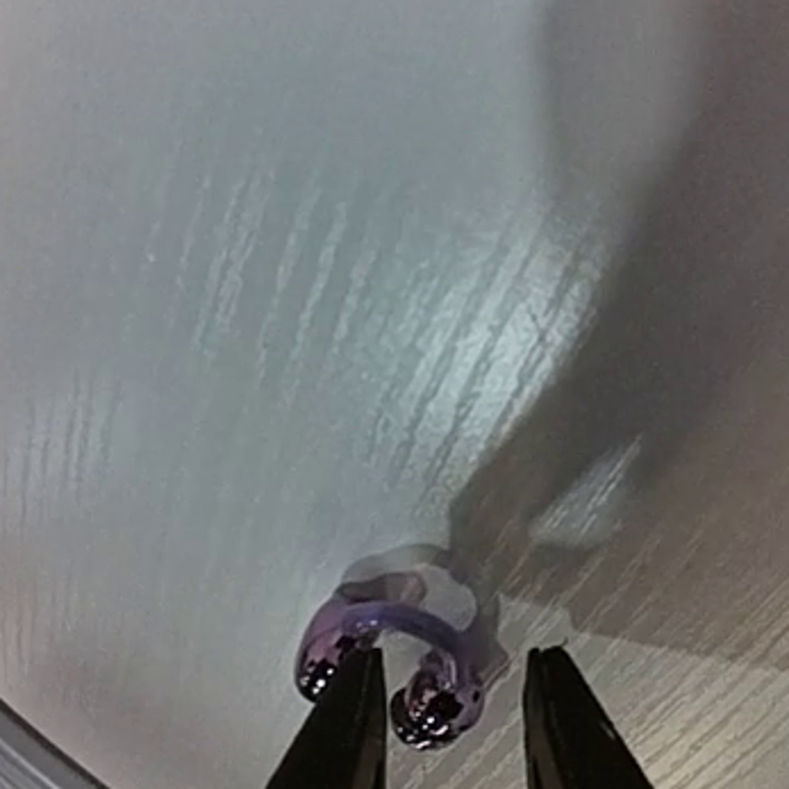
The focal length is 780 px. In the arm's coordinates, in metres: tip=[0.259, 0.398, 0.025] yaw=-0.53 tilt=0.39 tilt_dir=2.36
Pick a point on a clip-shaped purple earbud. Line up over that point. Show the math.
Clip-shaped purple earbud: at (437, 706)
Where the gripper would land: (494, 601)
Gap right in the image ≈ -0.005 m
Gap up in the image ≈ -0.013 m
Image right, in the arm's axes = (cos(yaw), sin(yaw)) = (cos(-0.53), sin(-0.53)) = (0.863, -0.506)
Image up, in the arm's axes = (-sin(yaw), cos(yaw)) = (0.506, 0.863)
Move = gap right × image right + gap up × image up = -0.005 × (0.863, -0.506) + (-0.013) × (0.506, 0.863) = (-0.011, -0.009) m
Goal = tip + move = (0.259, 0.398) + (-0.011, -0.009) = (0.248, 0.389) m
Distance to move = √((-0.011)² + (-0.009)²) = 0.014 m
Lined up already (within 0.02 m)? 0.014 < 0.02, so yes
